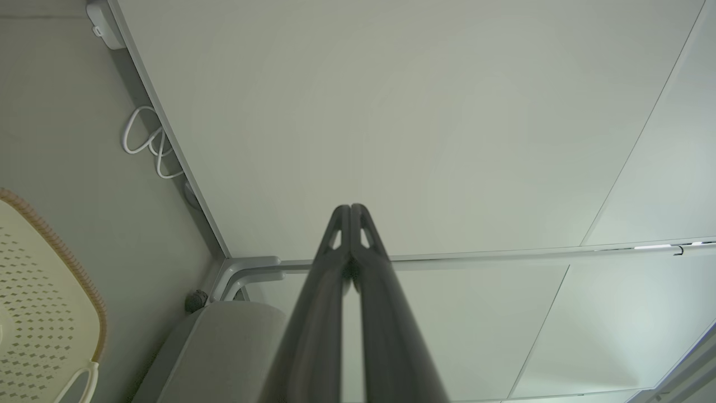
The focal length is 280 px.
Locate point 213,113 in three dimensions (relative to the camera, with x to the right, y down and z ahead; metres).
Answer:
(-0.346, -0.189, 0.649)

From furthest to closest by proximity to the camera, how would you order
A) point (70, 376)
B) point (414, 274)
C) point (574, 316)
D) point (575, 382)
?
point (575, 382) → point (574, 316) → point (414, 274) → point (70, 376)

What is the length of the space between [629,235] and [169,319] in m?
1.42

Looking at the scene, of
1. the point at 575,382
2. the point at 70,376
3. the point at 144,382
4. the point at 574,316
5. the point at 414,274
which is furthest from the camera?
the point at 575,382

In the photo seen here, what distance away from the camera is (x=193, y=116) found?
2.142 feet

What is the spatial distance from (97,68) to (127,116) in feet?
0.37

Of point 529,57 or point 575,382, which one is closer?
point 529,57

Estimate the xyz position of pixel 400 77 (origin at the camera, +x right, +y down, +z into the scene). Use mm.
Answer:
(93, -256, 610)

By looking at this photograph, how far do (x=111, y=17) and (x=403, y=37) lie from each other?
24.23 inches

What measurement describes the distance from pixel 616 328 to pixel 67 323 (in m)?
1.70

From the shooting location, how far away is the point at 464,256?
0.90 metres

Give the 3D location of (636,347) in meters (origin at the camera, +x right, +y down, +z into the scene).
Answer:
(1.273, 0.715, 1.175)

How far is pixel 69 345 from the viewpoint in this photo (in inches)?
14.27

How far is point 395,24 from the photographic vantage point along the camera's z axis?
21.79 inches

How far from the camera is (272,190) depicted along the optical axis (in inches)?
30.48

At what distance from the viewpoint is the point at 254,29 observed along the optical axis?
1.811ft

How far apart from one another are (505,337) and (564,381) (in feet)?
1.98

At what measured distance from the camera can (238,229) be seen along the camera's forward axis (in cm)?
85.5

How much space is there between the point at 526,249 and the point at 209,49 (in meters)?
1.06

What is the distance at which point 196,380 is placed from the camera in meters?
0.54

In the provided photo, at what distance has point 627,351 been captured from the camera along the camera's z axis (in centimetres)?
119.3

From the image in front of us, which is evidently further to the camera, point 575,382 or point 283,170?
point 575,382
